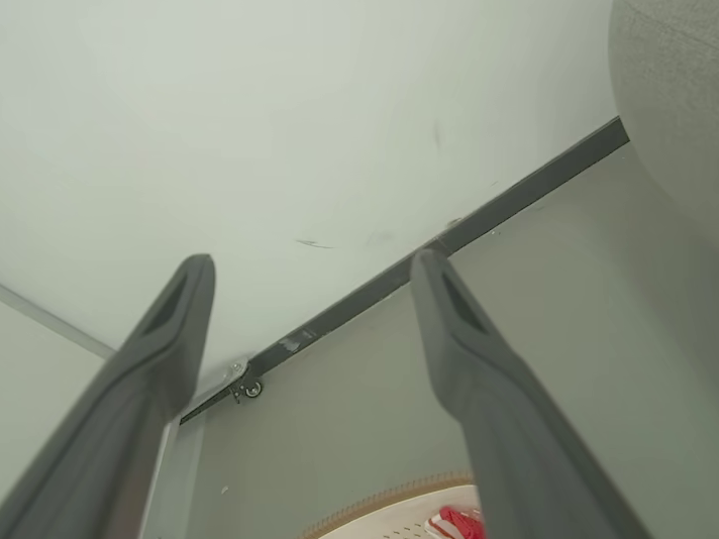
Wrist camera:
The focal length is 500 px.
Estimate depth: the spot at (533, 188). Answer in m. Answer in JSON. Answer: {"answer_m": 0.815}
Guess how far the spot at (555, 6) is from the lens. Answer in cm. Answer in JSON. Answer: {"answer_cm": 65.3}
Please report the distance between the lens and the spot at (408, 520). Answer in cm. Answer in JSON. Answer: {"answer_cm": 50.3}
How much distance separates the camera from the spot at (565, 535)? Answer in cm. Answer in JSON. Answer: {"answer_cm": 6.2}
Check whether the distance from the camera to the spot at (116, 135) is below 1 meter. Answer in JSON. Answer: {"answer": true}
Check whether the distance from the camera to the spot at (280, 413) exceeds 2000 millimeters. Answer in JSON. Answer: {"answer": false}
